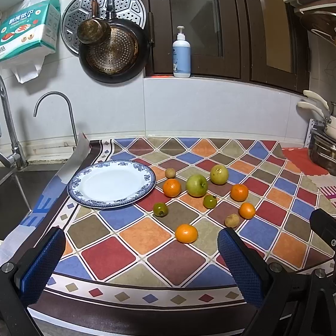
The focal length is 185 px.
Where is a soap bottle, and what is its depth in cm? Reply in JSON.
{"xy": [182, 55], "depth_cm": 49.5}
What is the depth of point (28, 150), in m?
0.682
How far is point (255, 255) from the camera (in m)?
0.073
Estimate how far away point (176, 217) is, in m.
0.346
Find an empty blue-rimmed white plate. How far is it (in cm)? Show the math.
Pixel: (112, 186)
Edges: (68, 190), (155, 178)
Apparent span = √((155 − 68)² + (190 − 178)²) = 88 px
Actual span ≈ 21.5 cm
Distance from the camera = focal length × actual span / apparent span = 185 × 21.5 / 88 = 45.2 cm
